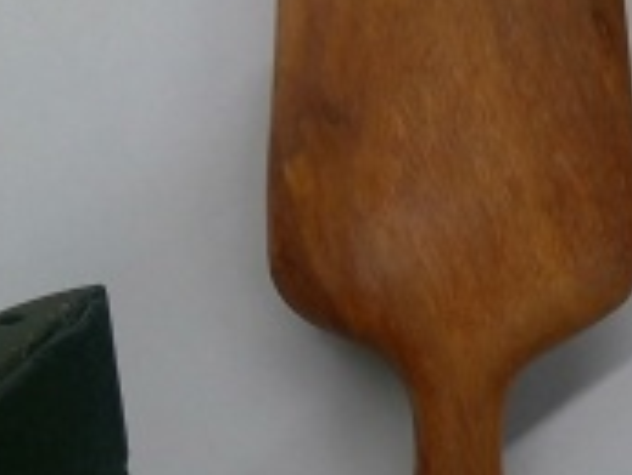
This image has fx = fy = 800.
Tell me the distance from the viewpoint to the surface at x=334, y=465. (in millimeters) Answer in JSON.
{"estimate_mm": 183}
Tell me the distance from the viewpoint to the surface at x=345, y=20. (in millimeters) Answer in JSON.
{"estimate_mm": 187}
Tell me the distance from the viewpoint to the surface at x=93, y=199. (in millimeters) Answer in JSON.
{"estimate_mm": 230}
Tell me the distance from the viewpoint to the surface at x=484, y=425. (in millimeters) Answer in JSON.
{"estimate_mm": 154}
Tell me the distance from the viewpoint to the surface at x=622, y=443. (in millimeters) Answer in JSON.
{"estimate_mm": 174}
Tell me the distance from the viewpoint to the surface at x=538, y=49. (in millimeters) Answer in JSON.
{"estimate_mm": 176}
